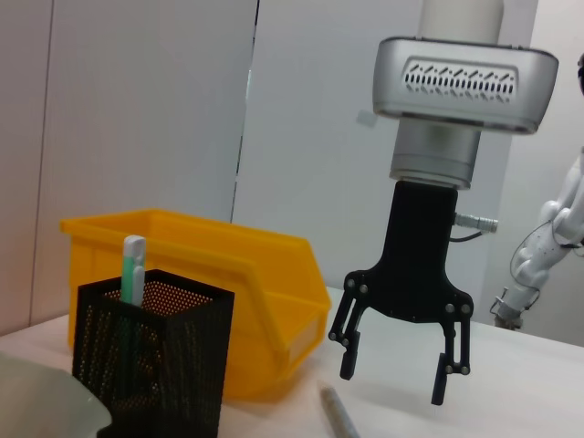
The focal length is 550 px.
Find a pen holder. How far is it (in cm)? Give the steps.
Pixel: (151, 359)
Opposite edges: (74, 349), (226, 361)
Apparent size = sqrt((226 - 74)^2 + (361 - 349)^2) = 152 px
Actual size: about 9.6 cm
Distance from the camera = focal length * actual size / apparent size = 550 * 9.6 / 152 = 34.7 cm
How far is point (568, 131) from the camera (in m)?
2.174
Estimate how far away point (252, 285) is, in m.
0.424
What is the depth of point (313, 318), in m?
0.500
